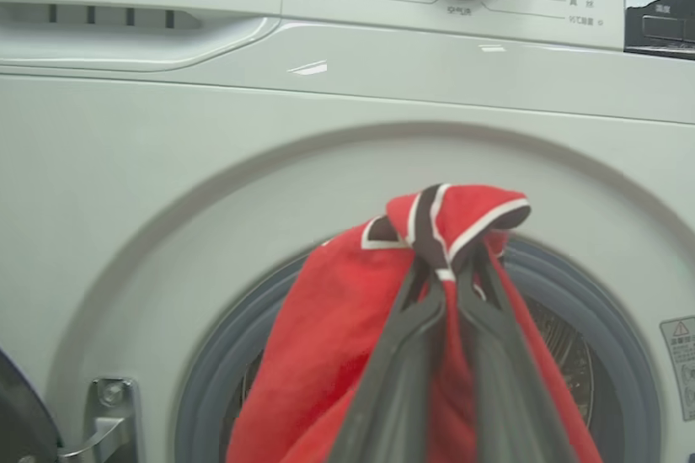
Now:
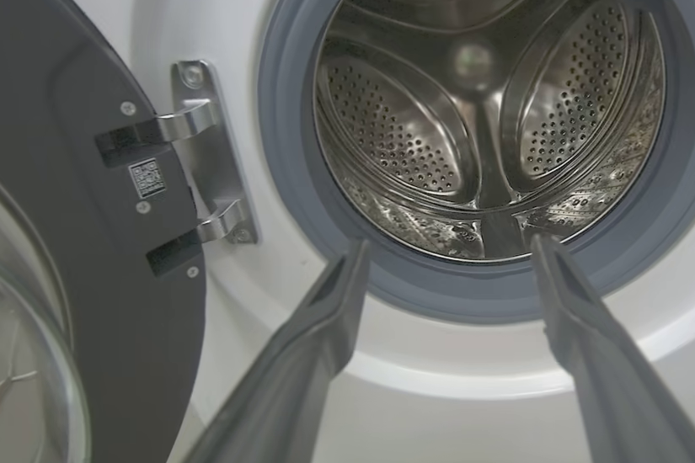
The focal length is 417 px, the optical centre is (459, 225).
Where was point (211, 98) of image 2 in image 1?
[126, 414]
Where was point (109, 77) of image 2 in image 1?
[13, 433]
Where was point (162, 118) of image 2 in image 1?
[65, 456]
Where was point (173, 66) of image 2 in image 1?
[93, 383]
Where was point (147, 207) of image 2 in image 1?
out of view
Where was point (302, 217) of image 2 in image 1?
out of view
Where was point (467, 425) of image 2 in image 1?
out of view
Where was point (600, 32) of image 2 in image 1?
hidden
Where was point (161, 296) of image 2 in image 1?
out of view
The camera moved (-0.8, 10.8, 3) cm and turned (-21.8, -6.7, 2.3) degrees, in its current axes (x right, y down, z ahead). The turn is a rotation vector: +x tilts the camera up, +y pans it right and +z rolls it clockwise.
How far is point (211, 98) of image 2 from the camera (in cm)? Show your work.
Same point in image 1: (126, 414)
Lens distortion: too large to triangulate
Estimated depth ~ 28.2 cm
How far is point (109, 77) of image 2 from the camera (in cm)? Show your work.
Same point in image 1: (13, 433)
Lens distortion: too large to triangulate
Estimated depth ~ 21.7 cm
